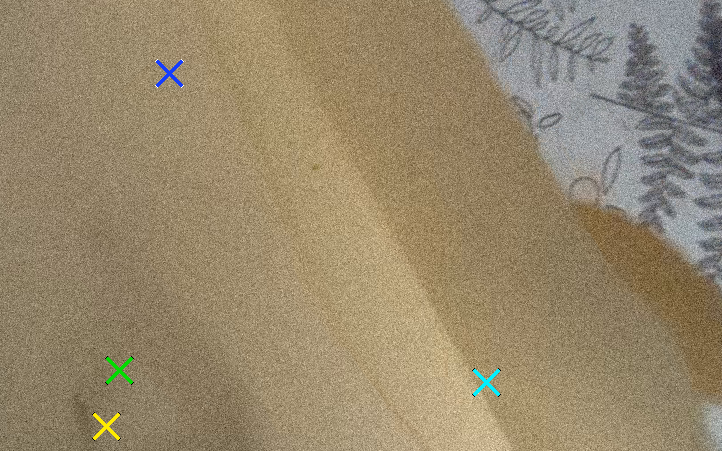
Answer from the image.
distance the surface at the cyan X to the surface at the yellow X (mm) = 74
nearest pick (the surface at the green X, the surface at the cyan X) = surface at the green X
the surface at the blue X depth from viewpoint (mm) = 102
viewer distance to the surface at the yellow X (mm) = 99
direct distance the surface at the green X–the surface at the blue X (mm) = 50
